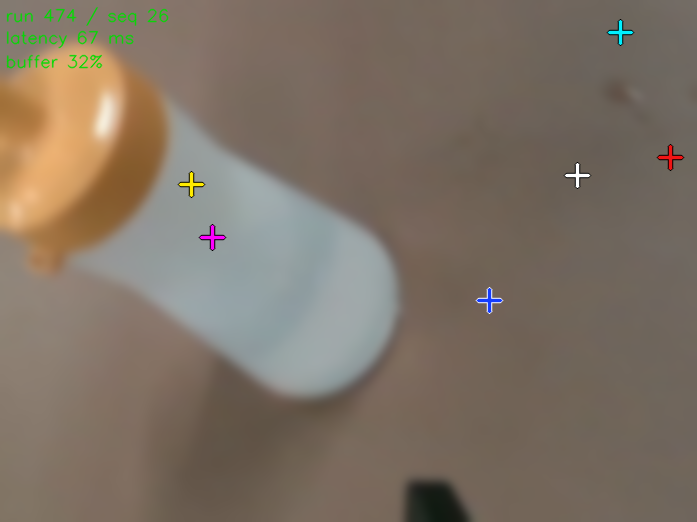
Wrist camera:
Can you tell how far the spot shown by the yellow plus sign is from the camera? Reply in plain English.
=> Along the camera's viewing axis, the spot shown by the yellow plus sign is 8.6 inches out.
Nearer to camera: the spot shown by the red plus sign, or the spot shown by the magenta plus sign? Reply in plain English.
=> Of the spot shown by the magenta plus sign and the spot shown by the red plus sign, the one nearer the lens is the spot shown by the magenta plus sign.
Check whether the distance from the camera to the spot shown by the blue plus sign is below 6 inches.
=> no
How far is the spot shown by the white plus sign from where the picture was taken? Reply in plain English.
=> The estimated depth of the spot shown by the white plus sign from the camera is 12.6 inches.
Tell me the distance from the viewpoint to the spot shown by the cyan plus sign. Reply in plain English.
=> The scene depth at the spot shown by the cyan plus sign is 13.0 inches.
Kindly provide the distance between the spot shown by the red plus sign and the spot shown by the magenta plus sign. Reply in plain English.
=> Straight-line distance, the spot shown by the red plus sign to the spot shown by the magenta plus sign: 6.5 inches.
